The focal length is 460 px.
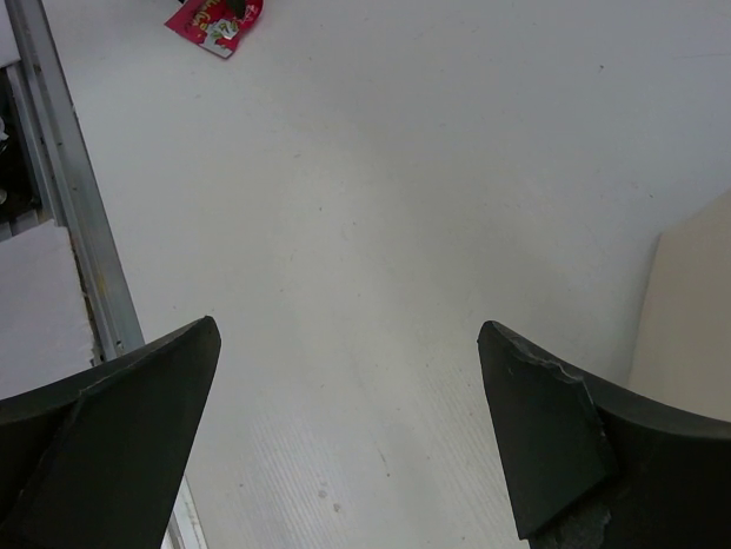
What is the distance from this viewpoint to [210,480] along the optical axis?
37.8cm

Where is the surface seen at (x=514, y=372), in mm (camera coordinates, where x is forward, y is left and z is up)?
(116, -38, -25)

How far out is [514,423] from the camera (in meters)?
0.116

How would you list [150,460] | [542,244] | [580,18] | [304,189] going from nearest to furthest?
[150,460]
[542,244]
[304,189]
[580,18]

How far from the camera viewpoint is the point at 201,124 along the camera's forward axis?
500 millimetres

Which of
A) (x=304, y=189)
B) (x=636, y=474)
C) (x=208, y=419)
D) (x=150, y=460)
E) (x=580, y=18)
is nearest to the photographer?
(x=636, y=474)

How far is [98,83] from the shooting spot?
1.744ft

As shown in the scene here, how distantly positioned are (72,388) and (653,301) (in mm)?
404

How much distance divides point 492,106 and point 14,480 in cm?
49.3

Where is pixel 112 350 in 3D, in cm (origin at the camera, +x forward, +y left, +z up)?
(42.6, 23.6, -7.1)

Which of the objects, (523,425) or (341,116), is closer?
(523,425)

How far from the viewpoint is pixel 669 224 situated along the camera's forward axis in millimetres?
418

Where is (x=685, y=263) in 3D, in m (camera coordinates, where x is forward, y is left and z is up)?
(0.333, -0.234, 0.008)

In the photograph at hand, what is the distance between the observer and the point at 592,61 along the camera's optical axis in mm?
483

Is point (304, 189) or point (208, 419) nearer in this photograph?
point (208, 419)

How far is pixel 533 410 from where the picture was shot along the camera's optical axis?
0.338 feet

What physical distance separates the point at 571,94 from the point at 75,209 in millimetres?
528

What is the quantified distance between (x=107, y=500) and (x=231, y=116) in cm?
47.5

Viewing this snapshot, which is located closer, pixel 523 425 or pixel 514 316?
pixel 523 425

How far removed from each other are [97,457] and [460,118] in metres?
0.460

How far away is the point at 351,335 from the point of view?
40.9 cm

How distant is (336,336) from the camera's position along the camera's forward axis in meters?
0.410

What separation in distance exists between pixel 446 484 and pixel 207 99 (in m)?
0.457
